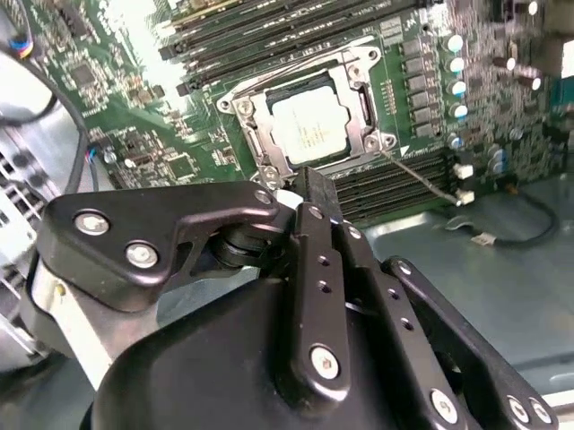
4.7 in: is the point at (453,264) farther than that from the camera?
Yep.
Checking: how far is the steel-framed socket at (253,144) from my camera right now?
About 23.1 cm.
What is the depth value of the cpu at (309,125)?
About 22.2 cm.
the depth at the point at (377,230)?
About 26.8 cm.
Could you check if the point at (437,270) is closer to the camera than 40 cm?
Yep.
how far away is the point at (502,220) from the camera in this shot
About 23.2 cm.
